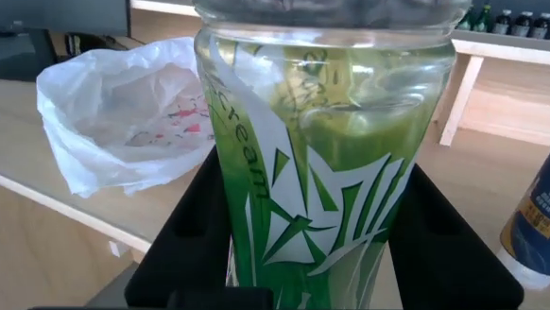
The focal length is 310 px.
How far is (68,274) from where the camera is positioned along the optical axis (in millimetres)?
1201

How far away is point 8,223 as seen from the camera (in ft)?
3.17

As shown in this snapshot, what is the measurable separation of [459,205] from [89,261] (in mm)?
1362

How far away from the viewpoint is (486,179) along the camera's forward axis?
18.22 inches

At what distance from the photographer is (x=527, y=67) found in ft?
1.68

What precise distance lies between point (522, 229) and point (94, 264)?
57.06 inches

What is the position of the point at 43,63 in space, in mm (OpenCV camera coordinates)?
(-618, -245, 836)

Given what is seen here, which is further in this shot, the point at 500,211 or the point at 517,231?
the point at 500,211

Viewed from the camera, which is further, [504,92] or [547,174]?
[504,92]

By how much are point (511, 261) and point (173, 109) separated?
0.58 m

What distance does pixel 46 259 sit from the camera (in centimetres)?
111.1

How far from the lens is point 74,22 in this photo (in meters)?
0.75

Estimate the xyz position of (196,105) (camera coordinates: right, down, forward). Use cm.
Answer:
(-15.8, -10.0, 62.6)

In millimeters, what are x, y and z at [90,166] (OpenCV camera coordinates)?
(-202, 13, 342)

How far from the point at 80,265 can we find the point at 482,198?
1.39 meters

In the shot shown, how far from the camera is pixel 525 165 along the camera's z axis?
49.4cm

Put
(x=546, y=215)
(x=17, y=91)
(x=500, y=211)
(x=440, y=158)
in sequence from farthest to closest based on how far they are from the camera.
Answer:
(x=17, y=91)
(x=440, y=158)
(x=500, y=211)
(x=546, y=215)

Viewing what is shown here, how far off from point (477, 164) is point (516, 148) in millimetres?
114

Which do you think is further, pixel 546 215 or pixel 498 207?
pixel 498 207

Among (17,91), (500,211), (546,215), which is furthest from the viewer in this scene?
(17,91)

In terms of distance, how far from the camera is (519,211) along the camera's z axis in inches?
11.35

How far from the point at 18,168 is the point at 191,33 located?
0.52 meters

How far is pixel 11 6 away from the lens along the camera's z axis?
782 mm
